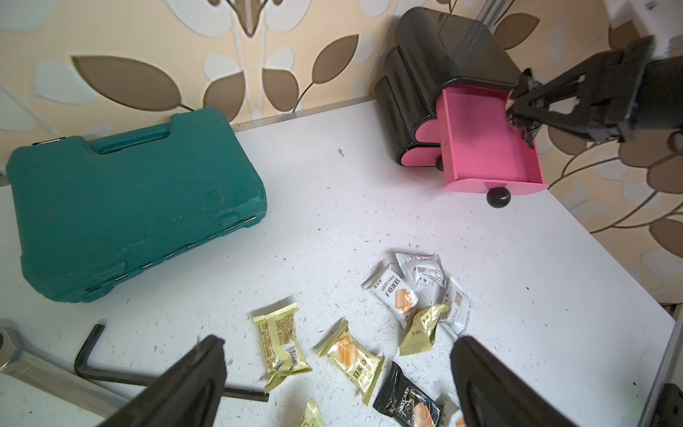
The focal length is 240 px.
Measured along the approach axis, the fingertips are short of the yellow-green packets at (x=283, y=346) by 0.115 meters.
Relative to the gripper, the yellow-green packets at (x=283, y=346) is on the left.
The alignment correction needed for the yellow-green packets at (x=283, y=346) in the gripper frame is 0.065 meters left and 0.162 meters down.
